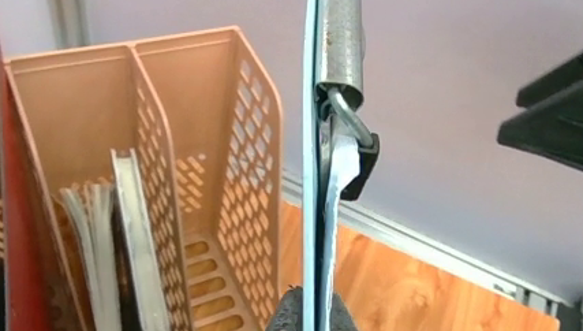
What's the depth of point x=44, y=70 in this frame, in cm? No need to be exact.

41

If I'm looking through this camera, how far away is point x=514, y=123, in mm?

342

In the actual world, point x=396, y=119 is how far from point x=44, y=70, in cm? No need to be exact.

39

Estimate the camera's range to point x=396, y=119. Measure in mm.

675

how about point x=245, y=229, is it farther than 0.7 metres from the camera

No.

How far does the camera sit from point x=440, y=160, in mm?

687

